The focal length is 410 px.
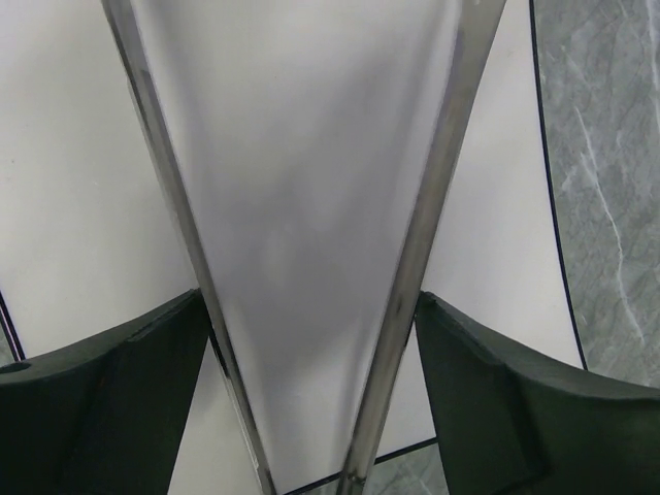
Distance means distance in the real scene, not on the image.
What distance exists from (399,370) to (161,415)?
9.5cm

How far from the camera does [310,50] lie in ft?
0.481

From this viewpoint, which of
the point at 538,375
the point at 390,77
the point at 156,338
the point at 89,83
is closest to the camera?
the point at 538,375

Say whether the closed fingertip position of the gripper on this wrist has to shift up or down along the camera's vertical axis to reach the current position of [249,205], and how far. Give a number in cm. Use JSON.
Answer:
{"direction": "up", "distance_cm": 3.4}

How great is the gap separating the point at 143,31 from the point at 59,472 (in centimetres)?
12.9

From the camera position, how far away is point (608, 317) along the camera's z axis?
21.0cm

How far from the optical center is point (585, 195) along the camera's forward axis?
0.198 metres

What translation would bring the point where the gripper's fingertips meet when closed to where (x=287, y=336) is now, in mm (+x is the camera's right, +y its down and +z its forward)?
(-10, 16, 8)

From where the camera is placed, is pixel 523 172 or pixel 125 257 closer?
pixel 125 257

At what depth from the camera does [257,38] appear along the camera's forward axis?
14.2 cm

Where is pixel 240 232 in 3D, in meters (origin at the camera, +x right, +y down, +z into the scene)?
(-0.032, -0.006, 0.150)

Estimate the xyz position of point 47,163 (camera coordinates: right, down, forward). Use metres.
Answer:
(-0.092, -0.028, 0.131)

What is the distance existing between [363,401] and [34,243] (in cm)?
13.4

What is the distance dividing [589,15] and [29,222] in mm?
248

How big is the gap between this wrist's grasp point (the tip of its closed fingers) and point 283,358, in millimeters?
29

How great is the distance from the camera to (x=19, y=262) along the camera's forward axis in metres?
0.133

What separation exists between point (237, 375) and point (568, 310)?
0.479ft

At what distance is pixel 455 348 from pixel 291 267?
0.236 feet

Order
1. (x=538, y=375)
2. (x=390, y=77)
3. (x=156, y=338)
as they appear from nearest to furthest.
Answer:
(x=538, y=375), (x=156, y=338), (x=390, y=77)

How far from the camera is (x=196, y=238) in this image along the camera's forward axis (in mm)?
146

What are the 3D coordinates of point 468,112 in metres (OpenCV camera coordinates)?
(0.057, -0.055, 0.162)

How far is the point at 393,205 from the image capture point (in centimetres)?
16.1

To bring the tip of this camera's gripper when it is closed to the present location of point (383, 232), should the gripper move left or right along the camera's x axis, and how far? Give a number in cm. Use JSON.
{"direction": "right", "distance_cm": 2.8}

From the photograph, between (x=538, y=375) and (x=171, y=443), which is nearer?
(x=538, y=375)

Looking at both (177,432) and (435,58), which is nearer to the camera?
(177,432)

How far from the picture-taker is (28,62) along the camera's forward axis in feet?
0.411

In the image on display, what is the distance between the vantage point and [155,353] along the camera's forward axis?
0.341ft
